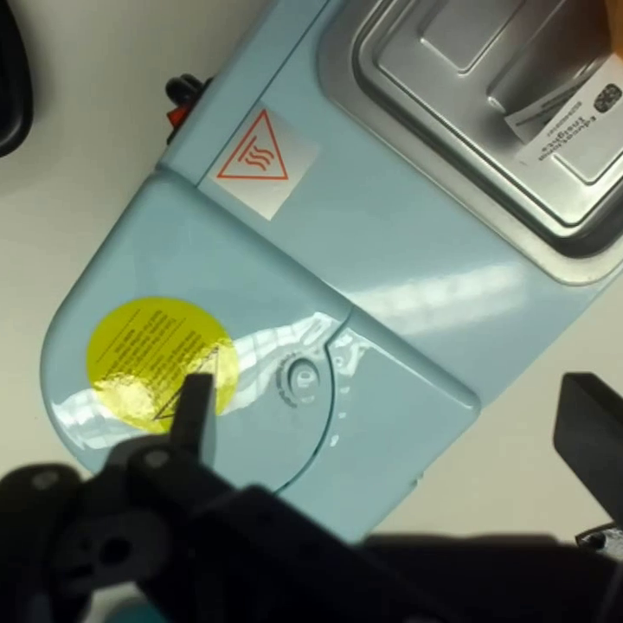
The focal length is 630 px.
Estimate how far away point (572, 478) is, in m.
0.548
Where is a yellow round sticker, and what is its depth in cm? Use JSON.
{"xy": [158, 340], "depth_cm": 26.2}
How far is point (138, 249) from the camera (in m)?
0.248
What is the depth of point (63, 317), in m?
0.261
